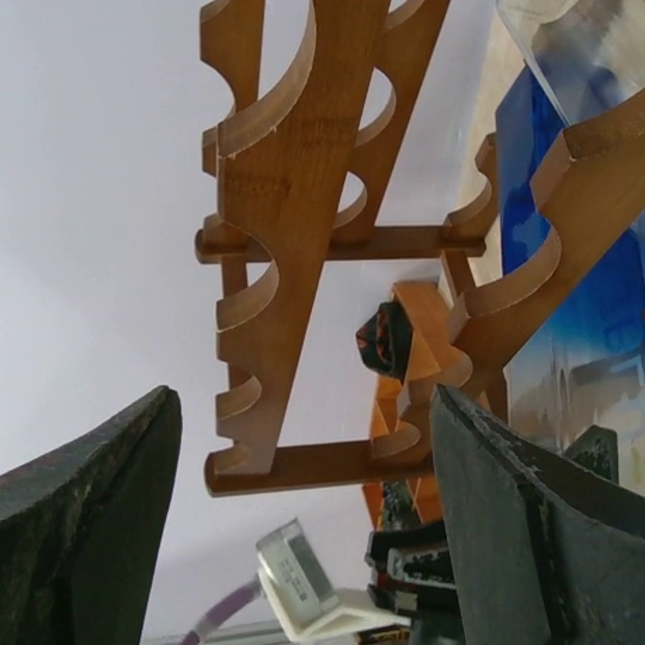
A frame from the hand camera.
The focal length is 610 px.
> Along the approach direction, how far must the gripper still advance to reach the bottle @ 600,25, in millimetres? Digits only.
282
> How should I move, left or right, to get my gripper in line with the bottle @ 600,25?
right
